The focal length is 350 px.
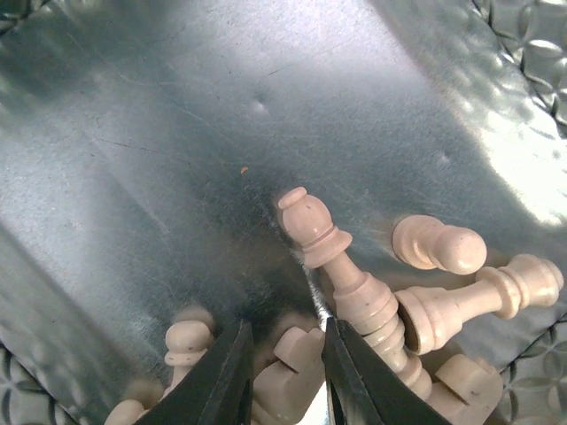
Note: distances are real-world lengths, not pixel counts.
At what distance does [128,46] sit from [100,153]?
31 mm

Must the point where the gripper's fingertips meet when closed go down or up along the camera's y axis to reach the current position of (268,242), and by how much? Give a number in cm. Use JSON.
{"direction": "up", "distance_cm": 2.7}

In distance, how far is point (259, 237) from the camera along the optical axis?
102 mm

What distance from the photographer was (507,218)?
110 millimetres

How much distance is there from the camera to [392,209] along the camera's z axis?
10.7 cm

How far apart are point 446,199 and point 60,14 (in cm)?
12.4

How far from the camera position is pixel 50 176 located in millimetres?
95

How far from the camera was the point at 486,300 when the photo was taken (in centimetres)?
9.7

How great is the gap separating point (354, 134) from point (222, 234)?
4.9cm

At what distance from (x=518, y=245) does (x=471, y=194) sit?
23 mm

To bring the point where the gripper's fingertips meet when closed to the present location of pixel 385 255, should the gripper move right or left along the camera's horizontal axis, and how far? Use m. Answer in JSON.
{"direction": "right", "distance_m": 0.030}

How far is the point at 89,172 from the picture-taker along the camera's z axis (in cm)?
9.6

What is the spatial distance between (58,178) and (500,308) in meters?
0.13

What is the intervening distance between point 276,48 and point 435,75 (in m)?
0.05

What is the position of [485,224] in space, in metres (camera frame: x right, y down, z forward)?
(0.063, 0.003, 0.110)

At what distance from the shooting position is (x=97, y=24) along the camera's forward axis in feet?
0.31

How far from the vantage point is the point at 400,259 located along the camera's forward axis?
4.21 inches

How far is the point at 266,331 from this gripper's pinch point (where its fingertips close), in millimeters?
10

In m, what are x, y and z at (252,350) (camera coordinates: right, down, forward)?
(-0.010, 0.038, 0.097)

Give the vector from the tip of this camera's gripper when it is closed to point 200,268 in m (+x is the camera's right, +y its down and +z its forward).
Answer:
(-0.026, -0.019, 0.005)

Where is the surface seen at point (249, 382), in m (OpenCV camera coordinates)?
(-0.010, 0.044, 0.091)

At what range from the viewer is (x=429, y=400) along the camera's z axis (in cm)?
9.9
